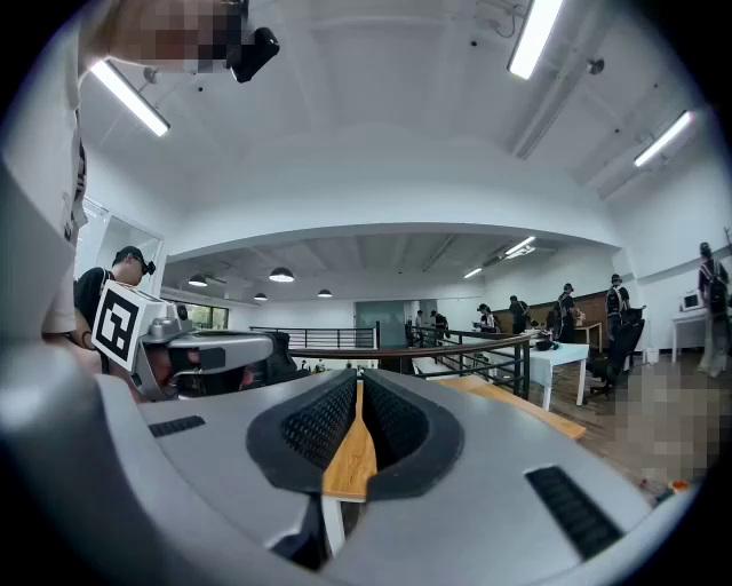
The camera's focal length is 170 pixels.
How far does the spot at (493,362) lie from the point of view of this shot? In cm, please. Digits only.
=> 210.3
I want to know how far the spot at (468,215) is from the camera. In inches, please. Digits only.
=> 61.0
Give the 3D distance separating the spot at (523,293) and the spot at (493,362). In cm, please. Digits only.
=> 410.5
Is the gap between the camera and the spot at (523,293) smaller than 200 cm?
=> no
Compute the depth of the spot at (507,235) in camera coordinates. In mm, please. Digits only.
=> 1667
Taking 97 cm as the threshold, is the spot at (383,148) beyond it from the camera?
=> yes
